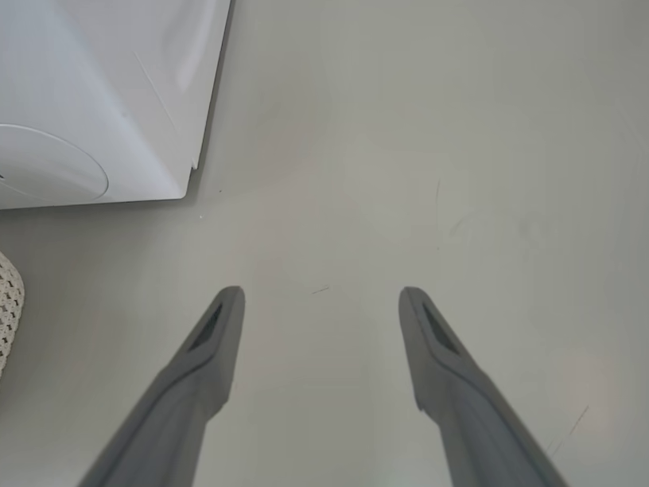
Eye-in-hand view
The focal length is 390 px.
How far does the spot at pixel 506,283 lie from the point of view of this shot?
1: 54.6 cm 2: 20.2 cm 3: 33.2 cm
3
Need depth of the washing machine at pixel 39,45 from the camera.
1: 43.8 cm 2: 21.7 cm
2
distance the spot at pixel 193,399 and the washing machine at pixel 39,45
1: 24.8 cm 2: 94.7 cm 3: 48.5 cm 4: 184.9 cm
1
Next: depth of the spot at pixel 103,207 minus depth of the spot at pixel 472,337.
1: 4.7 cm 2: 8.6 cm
2
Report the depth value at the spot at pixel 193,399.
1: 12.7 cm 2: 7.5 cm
2
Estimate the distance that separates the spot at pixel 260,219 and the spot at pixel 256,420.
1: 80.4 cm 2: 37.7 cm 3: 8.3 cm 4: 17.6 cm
4
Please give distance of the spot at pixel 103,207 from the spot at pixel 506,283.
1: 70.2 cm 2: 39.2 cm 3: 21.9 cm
2
